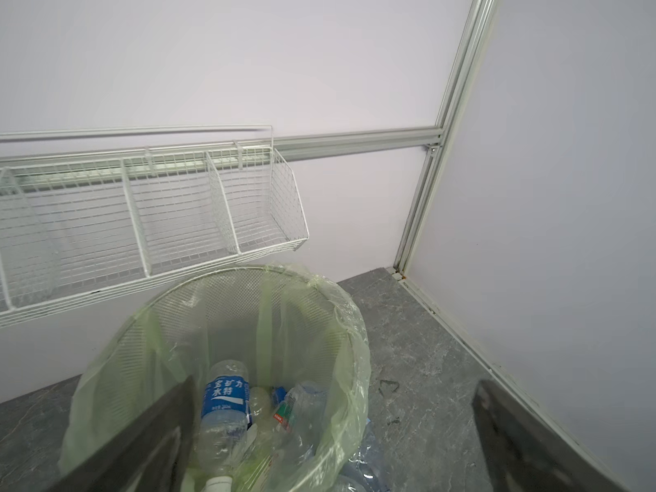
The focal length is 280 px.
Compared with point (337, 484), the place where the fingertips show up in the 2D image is higher.
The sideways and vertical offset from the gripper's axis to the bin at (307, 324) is 3 cm left and 19 cm down.
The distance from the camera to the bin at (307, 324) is 40 cm.
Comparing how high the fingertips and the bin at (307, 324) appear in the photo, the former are lower.
